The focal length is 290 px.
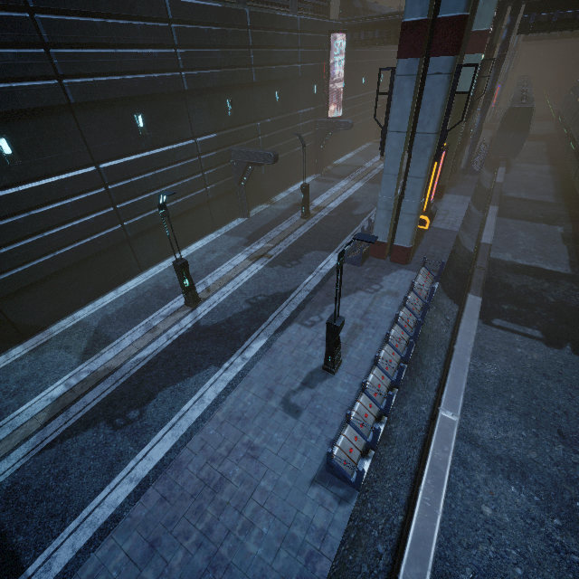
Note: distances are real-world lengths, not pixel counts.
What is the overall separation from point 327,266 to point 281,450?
1018 cm

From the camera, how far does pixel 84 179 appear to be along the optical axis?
12852mm

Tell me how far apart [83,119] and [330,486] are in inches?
656

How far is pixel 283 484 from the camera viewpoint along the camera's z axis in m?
8.02

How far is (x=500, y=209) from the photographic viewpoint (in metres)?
23.8

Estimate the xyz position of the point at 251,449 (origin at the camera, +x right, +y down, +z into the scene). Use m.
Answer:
(-1.14, 4.85, 8.80)

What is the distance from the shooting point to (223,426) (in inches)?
370

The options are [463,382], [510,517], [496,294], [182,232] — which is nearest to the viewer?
[510,517]

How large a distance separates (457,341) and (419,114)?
9596mm

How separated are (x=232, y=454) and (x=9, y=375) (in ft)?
32.3

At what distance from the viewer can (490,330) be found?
13523 mm

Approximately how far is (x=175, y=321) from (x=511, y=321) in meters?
15.9

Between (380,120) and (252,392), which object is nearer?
(252,392)

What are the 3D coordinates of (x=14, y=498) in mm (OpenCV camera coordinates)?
(-7632, 5821, 8047)

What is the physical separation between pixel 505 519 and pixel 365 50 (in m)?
40.1

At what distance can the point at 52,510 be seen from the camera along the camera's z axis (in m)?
7.79

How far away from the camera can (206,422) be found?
9.54 metres

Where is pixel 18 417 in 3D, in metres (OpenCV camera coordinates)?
(-9.35, 4.42, 9.99)

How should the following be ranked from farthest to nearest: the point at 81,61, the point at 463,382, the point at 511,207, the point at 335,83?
the point at 335,83 → the point at 511,207 → the point at 81,61 → the point at 463,382

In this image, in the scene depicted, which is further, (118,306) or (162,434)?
(118,306)

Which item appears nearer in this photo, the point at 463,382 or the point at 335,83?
the point at 463,382

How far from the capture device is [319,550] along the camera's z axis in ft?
22.6

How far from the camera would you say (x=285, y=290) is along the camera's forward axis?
48.8 feet
